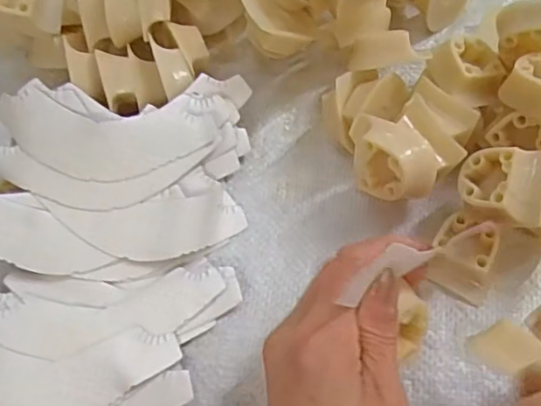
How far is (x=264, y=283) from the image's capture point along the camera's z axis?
0.305 metres

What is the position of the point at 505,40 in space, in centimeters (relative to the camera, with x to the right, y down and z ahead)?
(12.4, -8.6, 28.9)

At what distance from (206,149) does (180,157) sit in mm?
15

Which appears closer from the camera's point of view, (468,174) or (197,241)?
(468,174)

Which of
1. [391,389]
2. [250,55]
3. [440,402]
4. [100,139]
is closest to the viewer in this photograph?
[391,389]

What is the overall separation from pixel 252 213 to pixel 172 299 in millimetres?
63

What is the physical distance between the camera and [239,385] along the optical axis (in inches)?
11.17

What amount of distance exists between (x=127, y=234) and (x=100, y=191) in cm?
2.6

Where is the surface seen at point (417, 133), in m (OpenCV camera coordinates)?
(0.074, -0.035, 0.283)

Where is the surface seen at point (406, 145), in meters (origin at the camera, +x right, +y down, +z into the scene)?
(0.068, -0.028, 0.278)

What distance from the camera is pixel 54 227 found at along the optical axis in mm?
307

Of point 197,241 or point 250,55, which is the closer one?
point 197,241

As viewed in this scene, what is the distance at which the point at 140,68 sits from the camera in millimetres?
334

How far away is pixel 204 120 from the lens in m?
0.315

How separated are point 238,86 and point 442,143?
0.121 meters

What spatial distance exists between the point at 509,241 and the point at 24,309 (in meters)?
0.253

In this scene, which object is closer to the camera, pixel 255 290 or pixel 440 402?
pixel 440 402

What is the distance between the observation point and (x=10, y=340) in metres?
0.294

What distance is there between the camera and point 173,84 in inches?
12.65

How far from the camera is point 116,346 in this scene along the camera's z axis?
11.49 inches

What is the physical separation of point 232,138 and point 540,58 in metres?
0.170

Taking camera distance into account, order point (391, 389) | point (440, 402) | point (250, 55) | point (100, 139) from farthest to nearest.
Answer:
1. point (250, 55)
2. point (100, 139)
3. point (440, 402)
4. point (391, 389)

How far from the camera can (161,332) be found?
292mm
